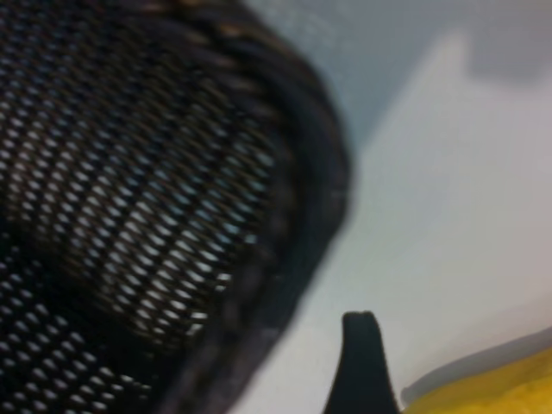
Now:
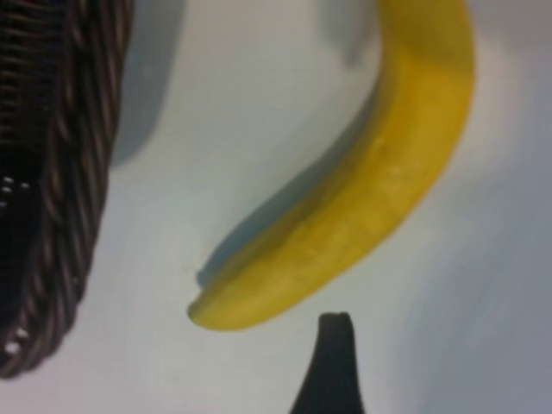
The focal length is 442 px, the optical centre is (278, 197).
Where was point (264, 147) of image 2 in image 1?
[487, 301]
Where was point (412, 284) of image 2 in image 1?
out of view
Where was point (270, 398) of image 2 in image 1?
out of view
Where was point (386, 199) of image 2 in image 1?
out of view
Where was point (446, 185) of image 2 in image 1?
out of view
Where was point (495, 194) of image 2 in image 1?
out of view
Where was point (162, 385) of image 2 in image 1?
out of view
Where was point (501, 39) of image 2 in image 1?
out of view
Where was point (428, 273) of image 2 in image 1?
out of view
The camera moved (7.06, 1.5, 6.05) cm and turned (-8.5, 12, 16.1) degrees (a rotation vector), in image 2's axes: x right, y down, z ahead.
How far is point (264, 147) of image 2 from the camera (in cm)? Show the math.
Match in image 1: (487, 301)
Lens distortion: small
Without the rotation = (487, 301) rotated by (8.5, -12, -16.1) degrees = (391, 185)
Shift in x = 391 − 264 = 127 px
Pixels from centre = 391 − 278 = 113 px
Depth = (focal length × move right − pixels from centre × move ahead) / shift = (442 × 7.06 − 113 × 6.05) / 127 = (3120.52 − 683.65) / 127 = 2436.87 / 127 = 19.2 cm
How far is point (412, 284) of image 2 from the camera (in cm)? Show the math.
Match in image 1: out of view, so can't triangulate
Depth ≈ 21.5 cm
